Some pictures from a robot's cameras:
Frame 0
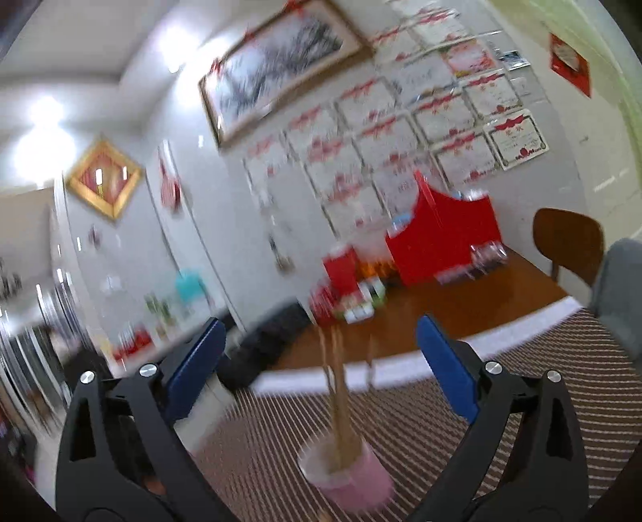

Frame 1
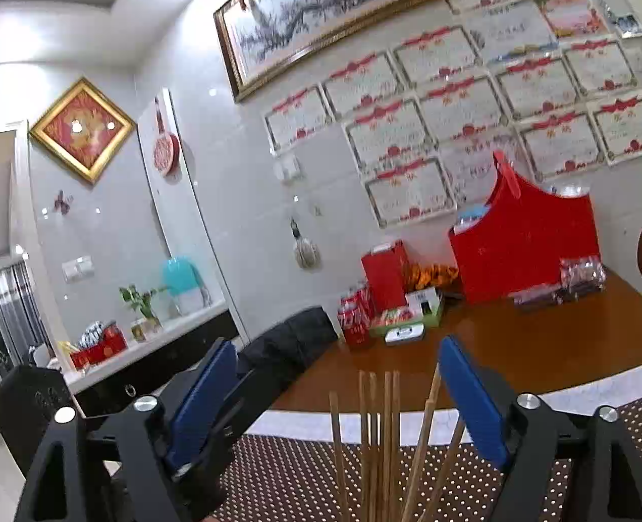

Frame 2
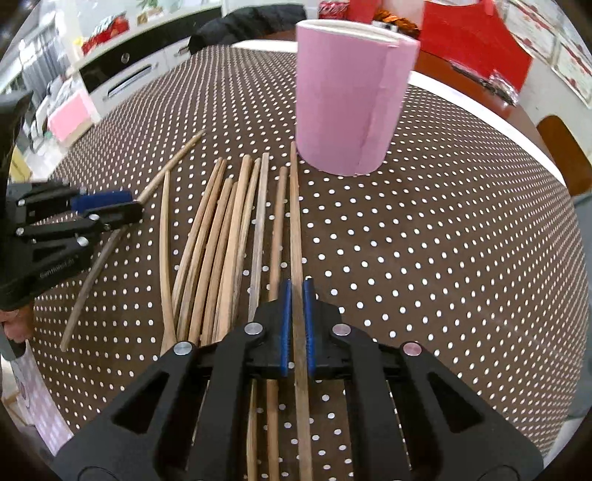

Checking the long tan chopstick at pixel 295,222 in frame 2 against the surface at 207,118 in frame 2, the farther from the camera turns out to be the surface at 207,118 in frame 2.
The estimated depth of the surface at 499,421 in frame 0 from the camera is 4.1 centimeters.
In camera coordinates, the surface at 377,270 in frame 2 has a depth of 13.5 centimeters.
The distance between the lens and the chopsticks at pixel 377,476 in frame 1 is 18.4 centimeters.
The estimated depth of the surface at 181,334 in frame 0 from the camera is 114.1 centimeters.
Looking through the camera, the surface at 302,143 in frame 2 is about 17.0 centimeters away.
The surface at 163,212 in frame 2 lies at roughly 15.4 centimeters from the camera.
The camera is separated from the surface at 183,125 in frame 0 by 133.7 centimeters.
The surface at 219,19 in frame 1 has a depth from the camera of 111.9 centimeters.
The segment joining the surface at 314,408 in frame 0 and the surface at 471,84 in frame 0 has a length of 127.0 centimeters.
